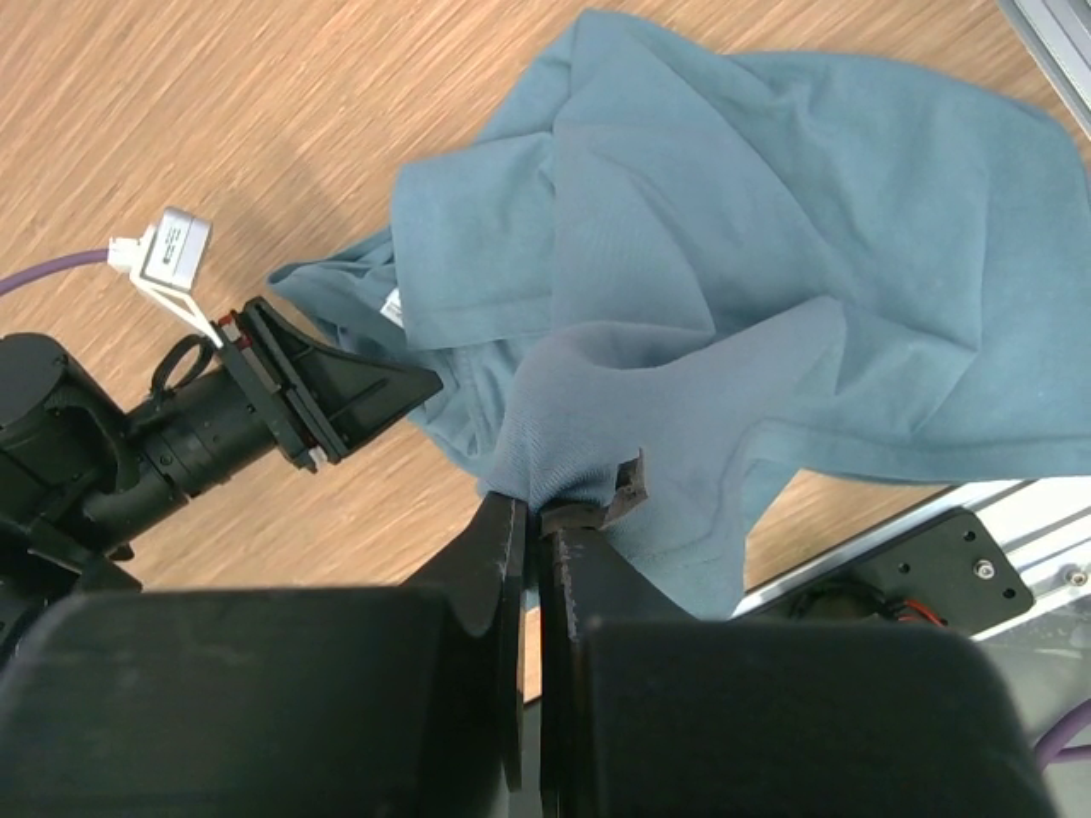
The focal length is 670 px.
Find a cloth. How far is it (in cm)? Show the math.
Pixel: (747, 268)
Opposite edges: (541, 57), (897, 481)
Apparent span = √((897 − 541)² + (481 − 57)²) = 554 px
Real span ≈ 33.5 cm
Distance from the camera = focal length × real span / apparent span = 670 × 33.5 / 554 = 40.5 cm
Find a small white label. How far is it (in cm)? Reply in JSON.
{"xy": [392, 311], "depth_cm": 43.8}
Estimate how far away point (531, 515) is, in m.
0.123
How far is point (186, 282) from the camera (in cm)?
34.5
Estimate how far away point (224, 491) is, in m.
0.537
